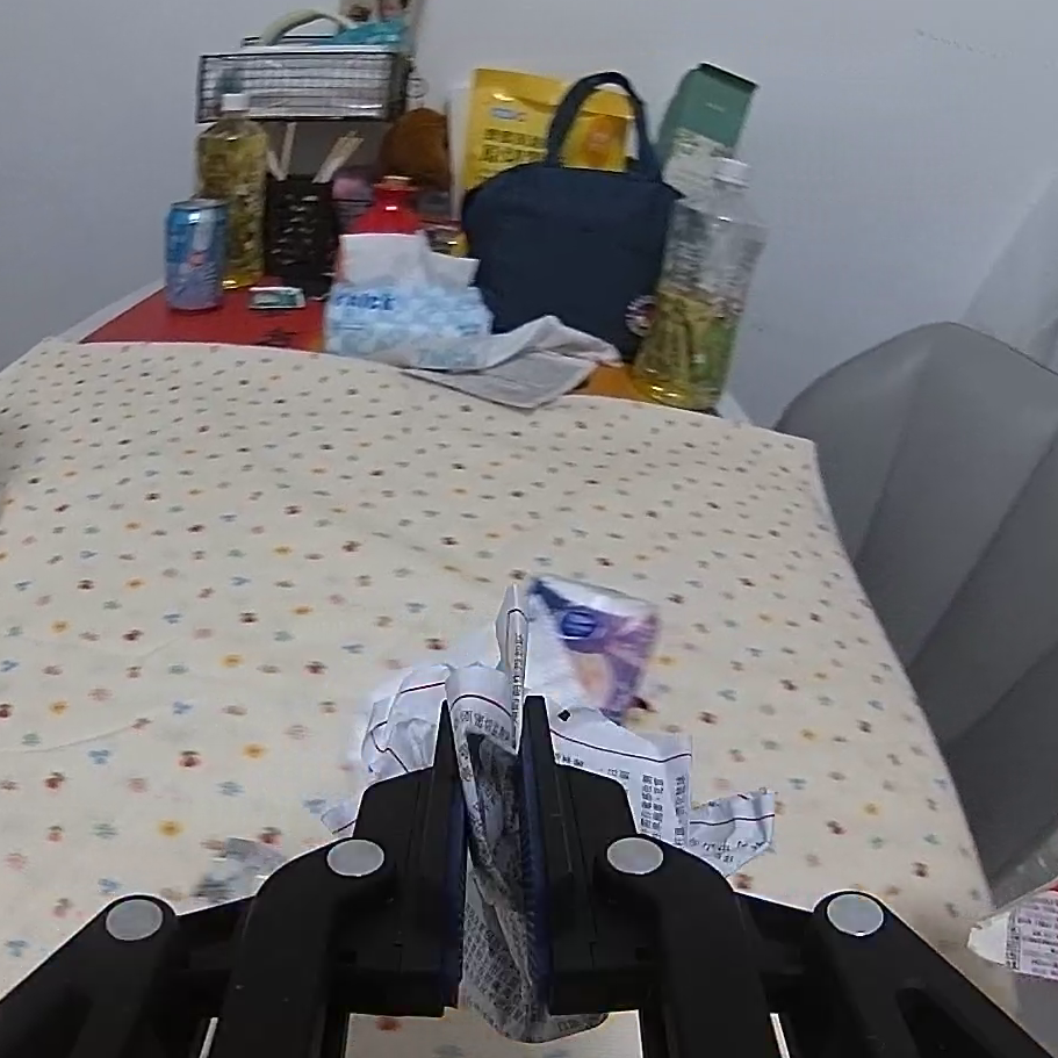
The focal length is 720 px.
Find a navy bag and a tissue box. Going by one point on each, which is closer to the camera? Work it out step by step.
Navy bag: at (567, 244), depth ≈ 63.9 cm
Tissue box: at (367, 323), depth ≈ 56.1 cm
Depths: 56.1 < 63.9
Closer to the camera: tissue box
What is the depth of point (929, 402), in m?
0.606
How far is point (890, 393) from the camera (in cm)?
62.4
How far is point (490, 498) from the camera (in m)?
0.441
